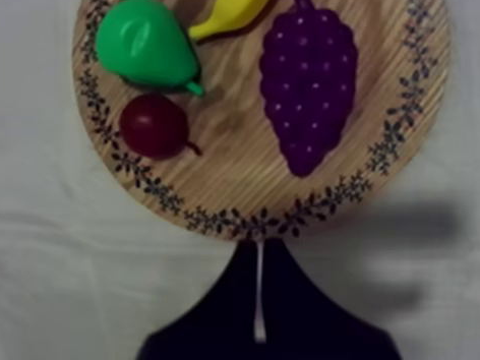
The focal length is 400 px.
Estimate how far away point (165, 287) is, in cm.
36.3
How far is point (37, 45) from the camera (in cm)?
36.8
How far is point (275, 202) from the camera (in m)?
0.311
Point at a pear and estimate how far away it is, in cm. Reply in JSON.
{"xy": [147, 45], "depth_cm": 26.9}
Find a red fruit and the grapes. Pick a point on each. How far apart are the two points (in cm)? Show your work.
Red fruit: pixel (154, 125), depth ≈ 29.4 cm
Grapes: pixel (307, 78), depth ≈ 24.7 cm
Offset across the image ≈ 11.3 cm
Depth offset = 29.4 − 24.7 = 4.7 cm
Straight-line distance = √(offset across the image² + depth offset²) = √(11.3² + 4.7²) = 12.2 cm
